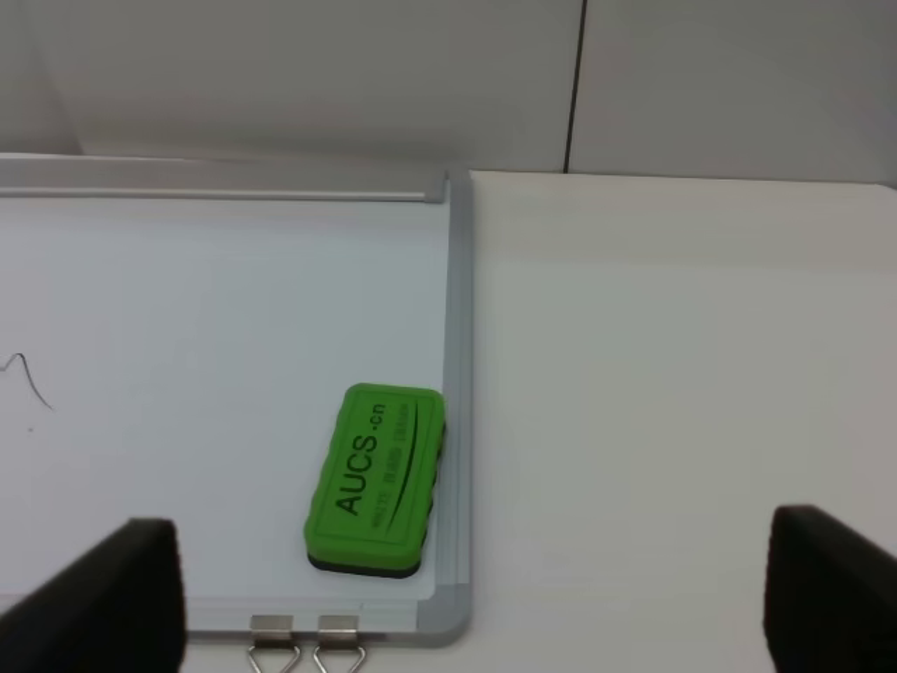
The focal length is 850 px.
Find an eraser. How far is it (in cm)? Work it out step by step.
Pixel: (374, 478)
Edge pixels: (323, 469), (432, 489)
Span in pixels = √((432 − 323)² + (489 − 469)²) = 111 px
Actual span ≈ 5.8 cm
Distance = focal length × actual span / span in pixels = 850 × 5.8 / 111 = 44.4 cm
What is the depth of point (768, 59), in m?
0.62
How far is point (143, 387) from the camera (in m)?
0.51
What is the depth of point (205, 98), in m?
0.67
